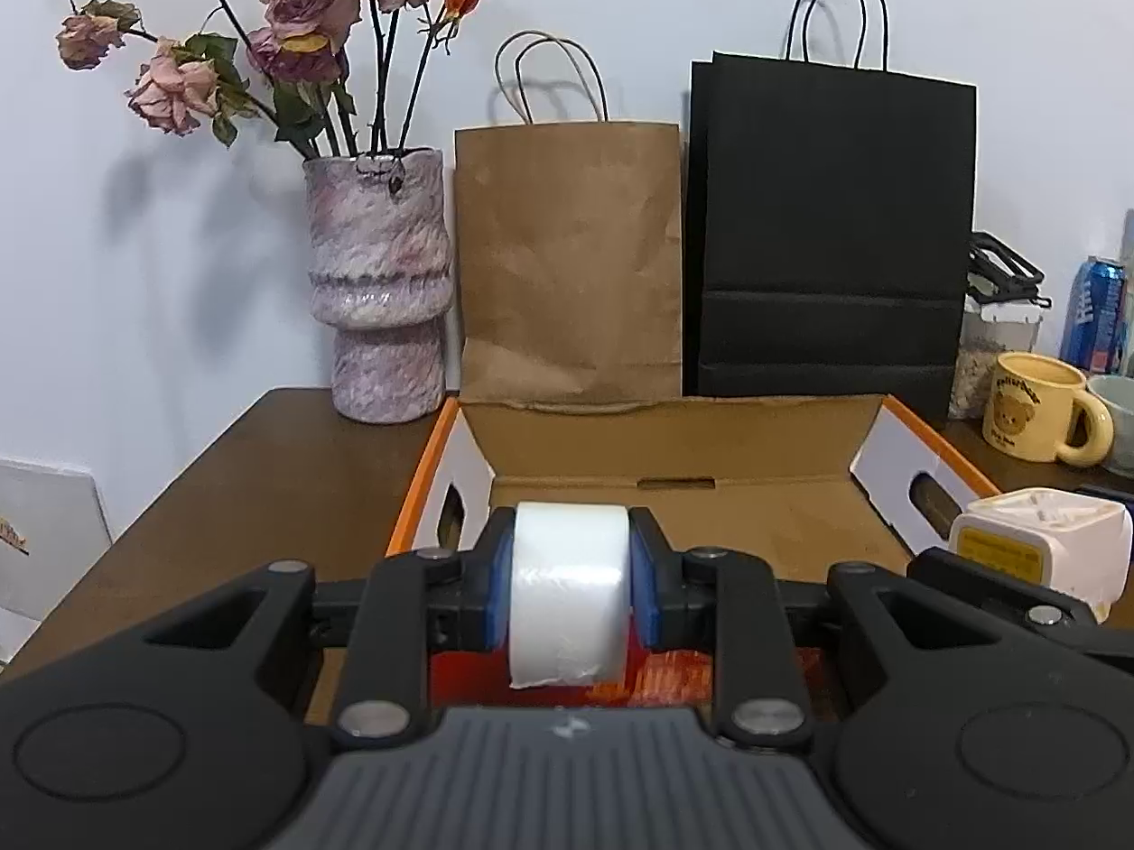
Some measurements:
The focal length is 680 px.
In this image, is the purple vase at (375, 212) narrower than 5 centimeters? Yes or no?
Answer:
No.
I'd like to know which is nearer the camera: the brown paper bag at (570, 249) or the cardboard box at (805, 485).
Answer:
The cardboard box.
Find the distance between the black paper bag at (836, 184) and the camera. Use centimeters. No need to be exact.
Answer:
53 centimeters.
